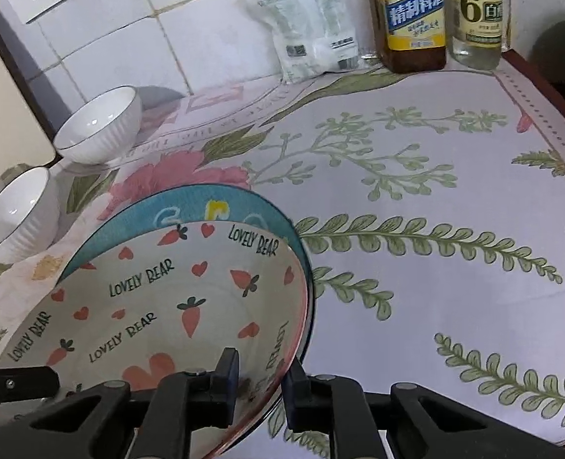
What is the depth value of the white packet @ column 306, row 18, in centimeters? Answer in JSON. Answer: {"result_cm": 37.4}
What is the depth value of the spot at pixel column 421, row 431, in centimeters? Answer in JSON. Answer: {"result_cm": 6.4}
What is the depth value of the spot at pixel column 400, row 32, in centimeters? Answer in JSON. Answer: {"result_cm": 36.6}
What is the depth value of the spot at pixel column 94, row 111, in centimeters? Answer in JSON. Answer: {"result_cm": 43.6}
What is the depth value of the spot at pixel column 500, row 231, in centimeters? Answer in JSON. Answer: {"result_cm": 24.4}
